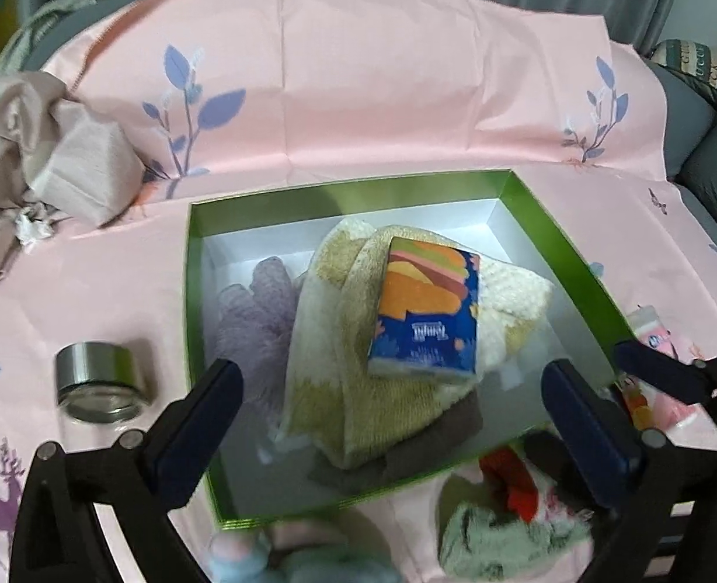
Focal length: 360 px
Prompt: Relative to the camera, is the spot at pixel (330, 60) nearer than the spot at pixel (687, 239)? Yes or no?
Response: yes

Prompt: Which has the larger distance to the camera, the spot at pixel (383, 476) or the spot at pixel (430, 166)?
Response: the spot at pixel (430, 166)

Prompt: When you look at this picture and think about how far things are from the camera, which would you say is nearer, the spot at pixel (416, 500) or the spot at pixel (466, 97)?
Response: the spot at pixel (416, 500)

